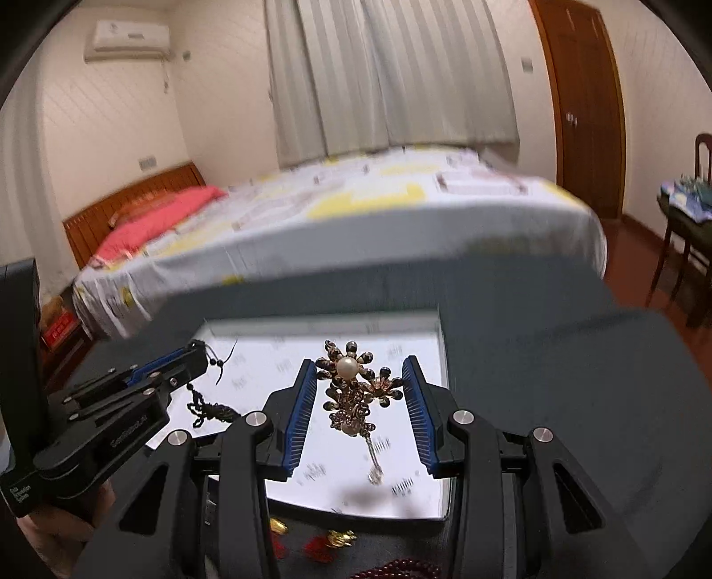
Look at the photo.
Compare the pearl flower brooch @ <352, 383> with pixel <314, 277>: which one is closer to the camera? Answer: The pearl flower brooch @ <352, 383>.
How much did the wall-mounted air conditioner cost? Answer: Can't tell from the photo
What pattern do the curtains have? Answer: Vertical stripes
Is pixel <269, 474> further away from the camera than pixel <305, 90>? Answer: No.
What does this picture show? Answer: A black gripper holds a piece of flower-shaped jewelry above a white-bottomed tray on a dark surface, with a bed, curtains and a wooden door in the background.
